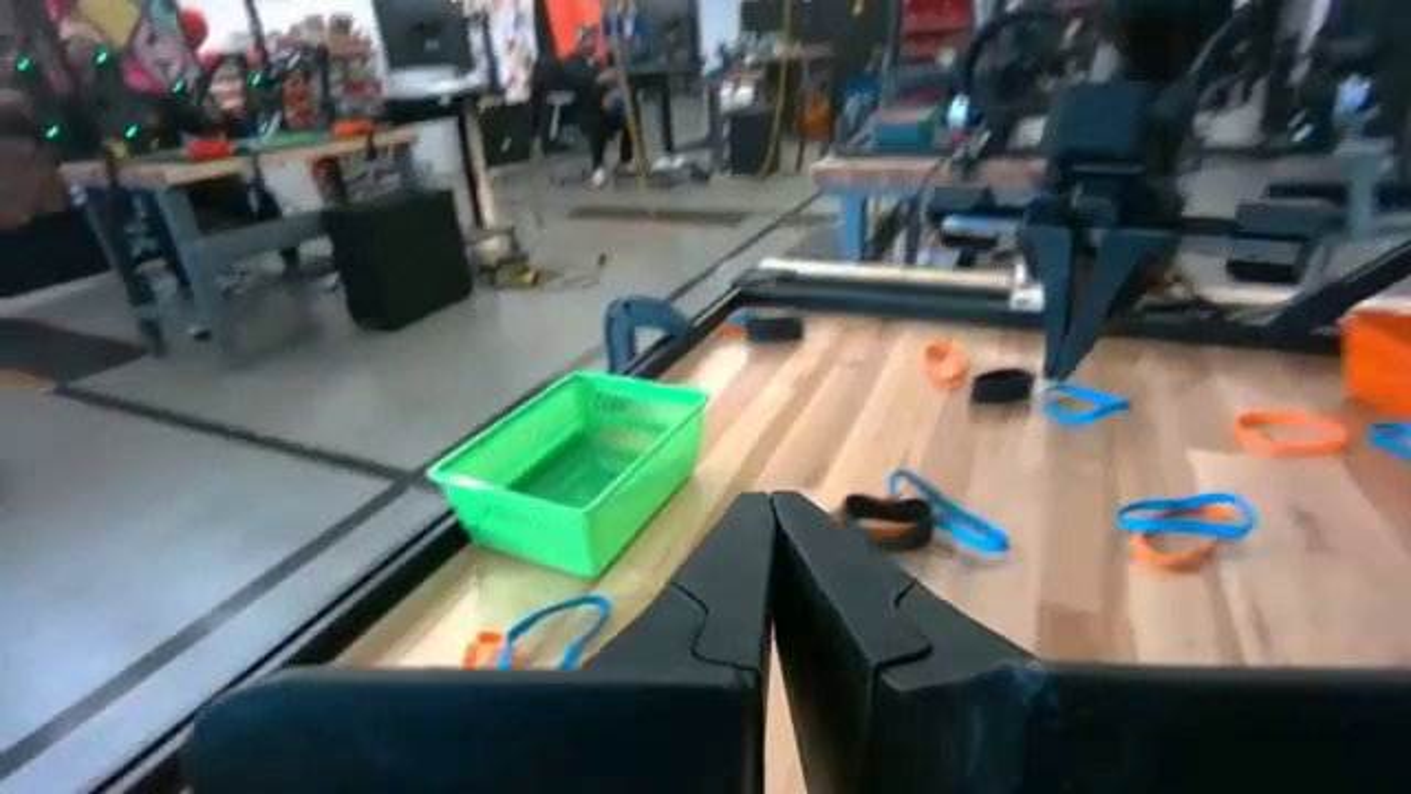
How much is the width of the green basket at <556, 484>?
A: 169mm B: 244mm
A
Give me the depth of the green basket at <556, 484>.
A: 482mm B: 677mm
A
